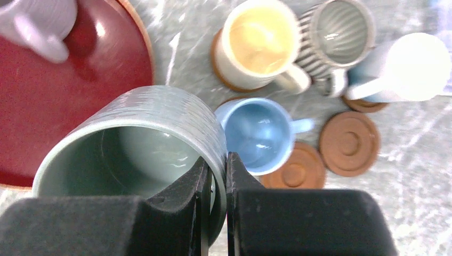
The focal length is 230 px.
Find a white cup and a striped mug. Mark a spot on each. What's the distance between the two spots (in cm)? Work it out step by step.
White cup: pixel (402, 72), depth ≈ 29.6 cm
Striped mug: pixel (336, 23), depth ≈ 31.2 cm
Offset in the image plane ≈ 10.5 cm
Depth offset = 31.2 - 29.6 = 1.6 cm
Total distance = √(offset in the image plane² + depth offset²) = √(10.5² + 1.6²) = 10.6 cm
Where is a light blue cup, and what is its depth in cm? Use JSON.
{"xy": [259, 126], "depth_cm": 33.3}
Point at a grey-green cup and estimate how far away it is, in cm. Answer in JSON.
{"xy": [137, 145], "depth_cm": 17.7}
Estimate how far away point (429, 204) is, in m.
0.426
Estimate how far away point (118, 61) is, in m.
0.330
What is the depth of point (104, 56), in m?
0.327
